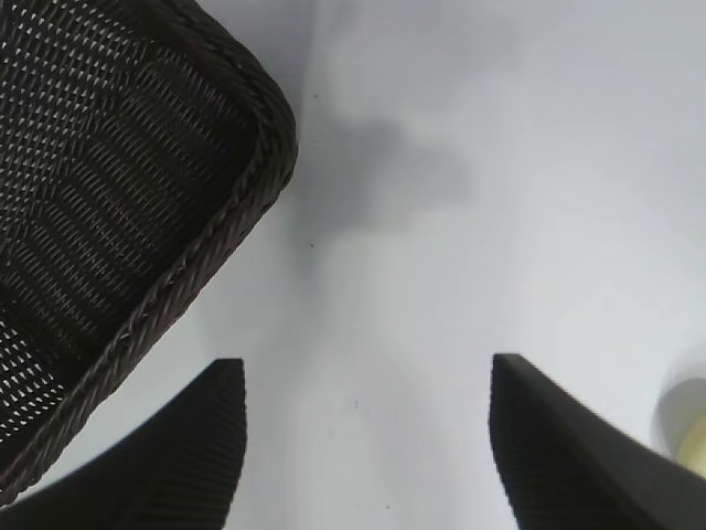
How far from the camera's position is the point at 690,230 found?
0.901 feet

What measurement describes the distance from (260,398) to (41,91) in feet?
0.705

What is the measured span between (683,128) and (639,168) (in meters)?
0.027

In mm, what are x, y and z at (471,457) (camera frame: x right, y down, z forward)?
(60, 108, 299)

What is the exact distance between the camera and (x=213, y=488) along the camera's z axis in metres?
0.099

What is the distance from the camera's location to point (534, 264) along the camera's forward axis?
292 millimetres

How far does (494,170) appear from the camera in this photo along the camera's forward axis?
298 millimetres

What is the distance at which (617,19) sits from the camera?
285mm

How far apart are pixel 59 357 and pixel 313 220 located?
0.177 meters

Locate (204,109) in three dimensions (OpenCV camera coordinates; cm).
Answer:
(-8.6, -8.1, 32.3)

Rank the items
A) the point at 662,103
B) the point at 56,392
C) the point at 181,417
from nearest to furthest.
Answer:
the point at 181,417 < the point at 662,103 < the point at 56,392

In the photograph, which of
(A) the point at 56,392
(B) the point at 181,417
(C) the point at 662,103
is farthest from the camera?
(A) the point at 56,392

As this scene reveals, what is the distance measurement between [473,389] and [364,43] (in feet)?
0.650

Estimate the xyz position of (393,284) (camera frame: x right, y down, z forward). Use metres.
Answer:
(0.020, 0.018, 0.309)

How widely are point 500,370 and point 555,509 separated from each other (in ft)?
0.096

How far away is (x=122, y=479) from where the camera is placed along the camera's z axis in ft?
0.246

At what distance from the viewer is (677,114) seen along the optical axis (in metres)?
0.277

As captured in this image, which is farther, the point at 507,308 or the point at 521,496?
the point at 507,308

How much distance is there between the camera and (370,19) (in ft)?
1.040

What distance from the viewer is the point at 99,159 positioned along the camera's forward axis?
1.116ft

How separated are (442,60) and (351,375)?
0.588 feet

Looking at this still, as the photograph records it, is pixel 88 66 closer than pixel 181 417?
No

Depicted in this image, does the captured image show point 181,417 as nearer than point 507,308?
Yes
